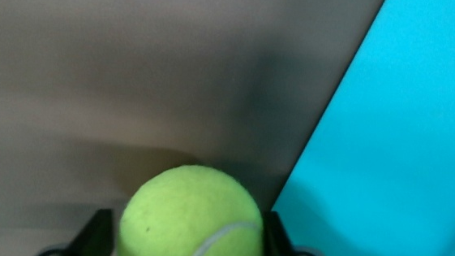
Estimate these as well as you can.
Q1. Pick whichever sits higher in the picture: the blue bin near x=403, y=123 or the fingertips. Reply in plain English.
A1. The blue bin near x=403, y=123 is higher in the picture.

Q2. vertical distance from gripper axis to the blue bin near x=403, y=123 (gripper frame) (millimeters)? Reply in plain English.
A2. 45 mm up.

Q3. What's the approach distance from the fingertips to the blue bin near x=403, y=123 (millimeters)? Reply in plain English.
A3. Close to 42 mm.

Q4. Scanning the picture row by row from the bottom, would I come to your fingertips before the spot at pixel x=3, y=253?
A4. No.

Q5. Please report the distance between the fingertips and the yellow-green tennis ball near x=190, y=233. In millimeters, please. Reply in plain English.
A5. 49 mm in a straight line.

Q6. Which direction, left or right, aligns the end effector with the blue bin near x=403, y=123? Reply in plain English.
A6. The answer is right.

